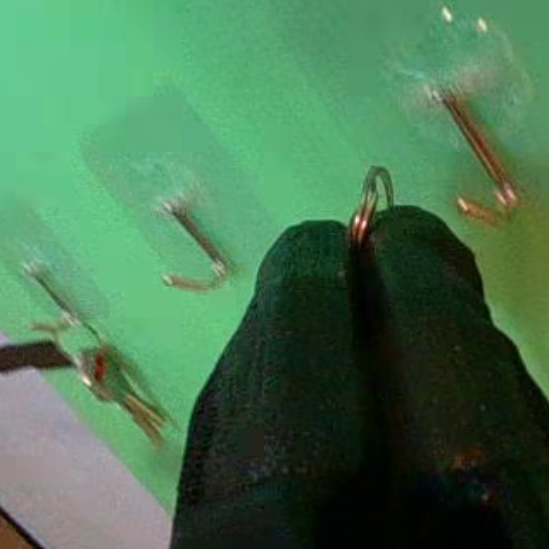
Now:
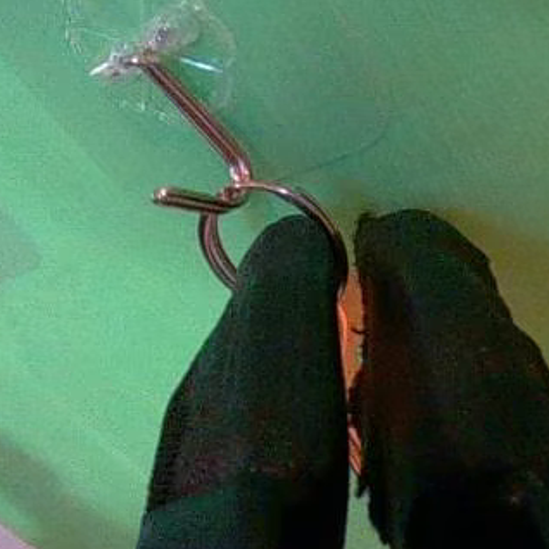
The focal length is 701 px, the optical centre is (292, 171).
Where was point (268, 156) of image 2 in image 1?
[544, 180]
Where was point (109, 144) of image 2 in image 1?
[395, 161]
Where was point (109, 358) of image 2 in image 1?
hidden
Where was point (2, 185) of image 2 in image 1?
[279, 191]
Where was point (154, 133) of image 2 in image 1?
[441, 155]
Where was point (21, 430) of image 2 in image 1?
hidden
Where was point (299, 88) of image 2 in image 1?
out of view
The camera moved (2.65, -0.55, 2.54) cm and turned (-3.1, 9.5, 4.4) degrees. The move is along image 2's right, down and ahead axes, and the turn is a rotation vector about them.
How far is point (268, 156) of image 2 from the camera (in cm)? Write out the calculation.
Same point in image 1: (544, 180)
Lens distortion: small
Without the rotation = (544, 180) rotated by (3.1, -9.5, -4.4) degrees = (418, 128)
Disparity in x = 418 - 268 = 150 px
Pixels from centre = 418 - 292 = 126 px
Depth = (focal length * move right - pixels from centre * move ahead) / disparity = (701 * 2.65 - 126 * 2.54) / 150 = (1857.65 - 320.04) / 150 = 1537.61 / 150 = 10.3 cm
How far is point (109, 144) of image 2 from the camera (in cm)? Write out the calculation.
Same point in image 1: (395, 161)
Lens distortion: small
Without the rotation = (395, 161) rotated by (3.1, -9.5, -4.4) degrees = (276, 120)
Disparity in x = 276 - 109 = 167 px
Pixels from centre = 276 - 292 = -16 px
Depth = (focal length * move right - pixels from centre * move ahead) / disparity = (701 * 2.65 - (-16) * 2.54) / 167 = (1857.65 - (-40.64)) / 167 = 1898.29 / 167 = 11.4 cm
